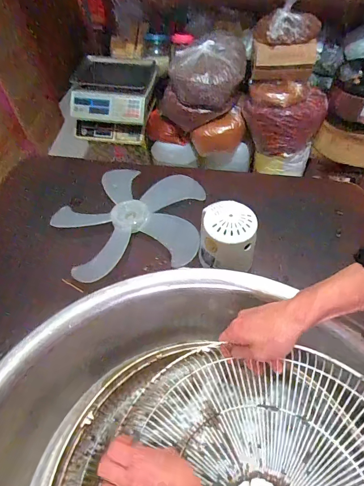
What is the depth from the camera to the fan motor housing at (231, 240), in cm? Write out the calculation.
Edges: (228, 200), (228, 270)
Physical span parallel to the image plane ≈ 14.2 cm
Span in pixels = 270 - 200 = 70 px
Focal length ≈ 330 px
Depth = focal length · physical span / span in pixels = 330 · 14.2 / 70 = 66.9 cm
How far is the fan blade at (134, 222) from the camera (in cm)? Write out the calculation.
Edges: (51, 225), (195, 226)
Physical span parallel to the image plane ≈ 34.6 cm
Span in pixels = √((195 - 51)² + (226 - 225)²) = 144 px
Depth = focal length · physical span / span in pixels = 330 · 34.6 / 144 = 79.3 cm
